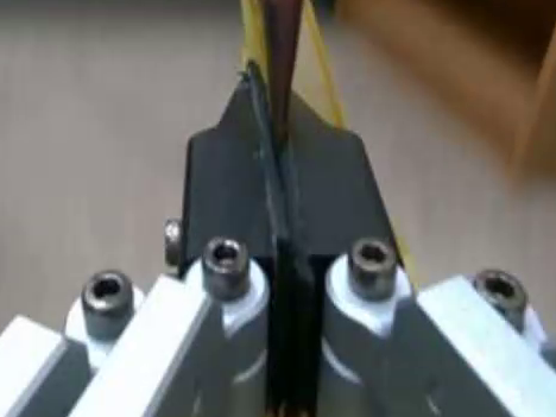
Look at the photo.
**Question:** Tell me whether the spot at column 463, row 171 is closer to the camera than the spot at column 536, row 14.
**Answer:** Yep

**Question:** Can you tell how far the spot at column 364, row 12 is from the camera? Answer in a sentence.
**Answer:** I'd estimate 99.1 cm.

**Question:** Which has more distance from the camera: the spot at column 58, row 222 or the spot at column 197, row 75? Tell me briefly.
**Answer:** The spot at column 197, row 75, I'd say.

